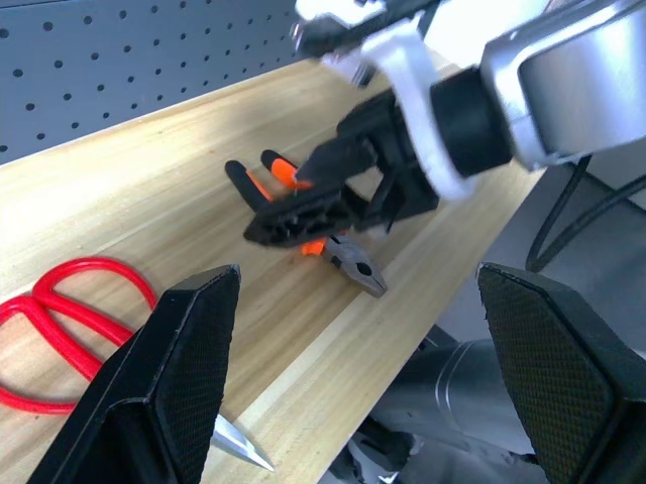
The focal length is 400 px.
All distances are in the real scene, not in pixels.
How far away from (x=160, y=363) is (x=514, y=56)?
0.496 feet

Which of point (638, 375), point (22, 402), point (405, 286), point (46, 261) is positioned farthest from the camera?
point (405, 286)

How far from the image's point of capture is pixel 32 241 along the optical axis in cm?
25.3

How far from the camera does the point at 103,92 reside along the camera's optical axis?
12.45 inches

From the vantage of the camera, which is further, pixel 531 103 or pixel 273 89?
pixel 273 89

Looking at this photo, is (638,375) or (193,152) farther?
(193,152)

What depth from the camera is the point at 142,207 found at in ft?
0.95

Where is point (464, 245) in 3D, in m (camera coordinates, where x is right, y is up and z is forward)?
(0.131, -0.001, 0.361)

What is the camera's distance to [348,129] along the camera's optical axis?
0.20 m

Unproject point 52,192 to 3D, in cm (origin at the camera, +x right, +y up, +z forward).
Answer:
(-18.8, 3.7, 27.8)

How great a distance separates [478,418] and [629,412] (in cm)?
30.9

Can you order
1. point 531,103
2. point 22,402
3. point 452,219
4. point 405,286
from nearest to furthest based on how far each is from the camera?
point 531,103, point 22,402, point 405,286, point 452,219

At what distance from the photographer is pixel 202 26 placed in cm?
35.2

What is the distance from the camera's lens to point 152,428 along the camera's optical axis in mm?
61

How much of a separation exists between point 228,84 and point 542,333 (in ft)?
1.37

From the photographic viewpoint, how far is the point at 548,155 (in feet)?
0.51

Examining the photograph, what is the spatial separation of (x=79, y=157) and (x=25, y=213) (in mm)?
59

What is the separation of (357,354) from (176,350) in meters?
0.22

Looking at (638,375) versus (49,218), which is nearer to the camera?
(638,375)

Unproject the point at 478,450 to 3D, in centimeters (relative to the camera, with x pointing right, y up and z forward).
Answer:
(14.6, -19.0, 36.1)

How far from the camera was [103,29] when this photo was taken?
0.28 m

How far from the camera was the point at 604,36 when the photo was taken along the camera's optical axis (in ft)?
0.41

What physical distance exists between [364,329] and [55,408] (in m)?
0.19
